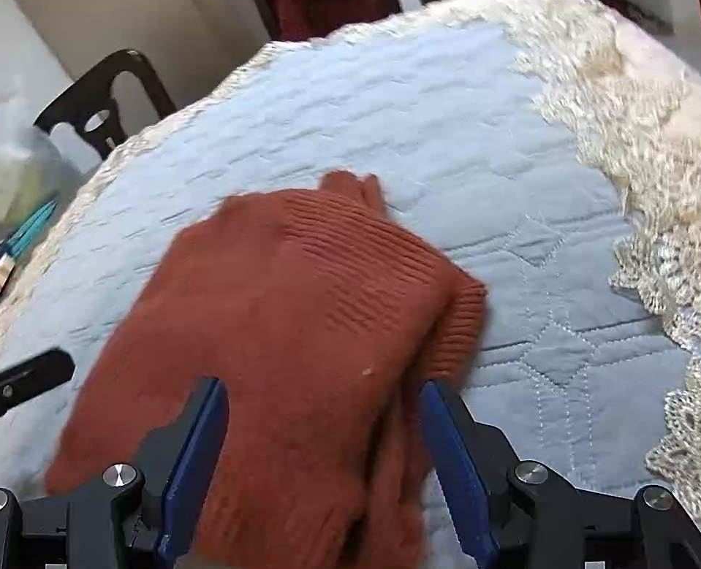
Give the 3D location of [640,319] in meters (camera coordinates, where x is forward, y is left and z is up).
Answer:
(0.143, -0.108, -0.013)

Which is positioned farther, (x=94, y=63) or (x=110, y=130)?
(x=94, y=63)

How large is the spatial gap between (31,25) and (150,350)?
1.492m

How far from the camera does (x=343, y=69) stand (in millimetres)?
453

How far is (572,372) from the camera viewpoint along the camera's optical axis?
144mm

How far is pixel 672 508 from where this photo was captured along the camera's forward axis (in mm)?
61

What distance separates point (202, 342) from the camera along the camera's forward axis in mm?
178

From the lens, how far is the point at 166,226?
37.9 centimetres

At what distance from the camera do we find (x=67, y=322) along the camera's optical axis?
0.345m

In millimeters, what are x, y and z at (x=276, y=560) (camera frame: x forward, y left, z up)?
(113, 20, -81)

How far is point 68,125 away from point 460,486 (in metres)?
1.171

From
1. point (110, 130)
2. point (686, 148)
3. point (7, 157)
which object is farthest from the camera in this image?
point (110, 130)

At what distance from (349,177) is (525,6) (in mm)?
331

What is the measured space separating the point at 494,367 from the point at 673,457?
0.076 metres

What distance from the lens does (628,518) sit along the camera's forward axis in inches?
2.58

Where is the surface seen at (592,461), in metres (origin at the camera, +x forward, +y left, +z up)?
(0.120, -0.077, -0.056)

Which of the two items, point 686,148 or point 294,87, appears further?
point 294,87

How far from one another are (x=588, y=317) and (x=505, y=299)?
36 millimetres

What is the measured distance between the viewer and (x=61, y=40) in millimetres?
1049

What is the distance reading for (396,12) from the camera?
942 mm

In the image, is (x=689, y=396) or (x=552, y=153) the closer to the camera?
(x=689, y=396)

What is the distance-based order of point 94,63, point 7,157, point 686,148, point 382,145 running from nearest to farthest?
point 686,148 < point 382,145 < point 7,157 < point 94,63

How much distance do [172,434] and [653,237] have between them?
190 mm
